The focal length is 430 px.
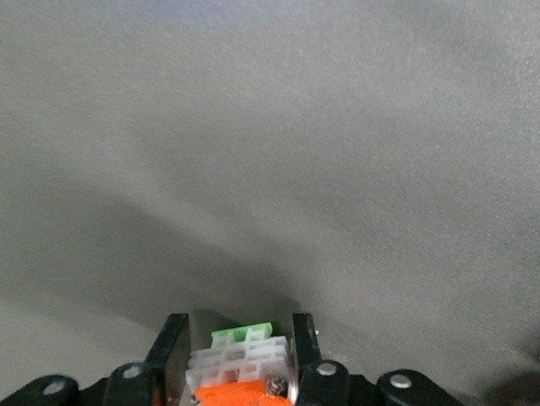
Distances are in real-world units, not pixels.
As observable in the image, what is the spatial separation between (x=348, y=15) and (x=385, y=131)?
36mm

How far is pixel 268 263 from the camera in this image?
0.512 ft

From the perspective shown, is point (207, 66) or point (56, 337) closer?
point (207, 66)

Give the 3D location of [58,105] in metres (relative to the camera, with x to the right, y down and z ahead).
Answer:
(-0.071, -0.033, 0.142)

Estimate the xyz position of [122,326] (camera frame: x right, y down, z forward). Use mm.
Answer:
(-61, 52, 177)

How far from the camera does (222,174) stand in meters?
0.14

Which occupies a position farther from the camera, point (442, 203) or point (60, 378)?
point (442, 203)

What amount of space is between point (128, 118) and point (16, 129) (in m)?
0.04

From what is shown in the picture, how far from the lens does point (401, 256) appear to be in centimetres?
14.9

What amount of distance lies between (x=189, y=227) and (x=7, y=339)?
0.11 metres

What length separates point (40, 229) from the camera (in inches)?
6.40

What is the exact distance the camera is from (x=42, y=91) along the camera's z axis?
140mm

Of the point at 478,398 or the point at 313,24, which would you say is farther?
the point at 478,398

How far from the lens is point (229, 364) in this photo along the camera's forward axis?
141 millimetres

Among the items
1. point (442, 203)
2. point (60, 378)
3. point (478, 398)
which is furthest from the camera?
point (478, 398)

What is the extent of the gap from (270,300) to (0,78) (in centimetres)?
12.2

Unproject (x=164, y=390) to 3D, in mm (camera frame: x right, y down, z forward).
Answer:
(-31, 55, 126)

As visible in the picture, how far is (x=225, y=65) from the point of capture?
0.13m

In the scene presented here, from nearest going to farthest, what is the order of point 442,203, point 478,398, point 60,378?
point 60,378
point 442,203
point 478,398

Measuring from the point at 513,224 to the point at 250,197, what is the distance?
8.8 cm

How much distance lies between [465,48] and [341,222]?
6.5cm

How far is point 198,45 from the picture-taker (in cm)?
12.8

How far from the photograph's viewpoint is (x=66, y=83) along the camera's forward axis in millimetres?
138
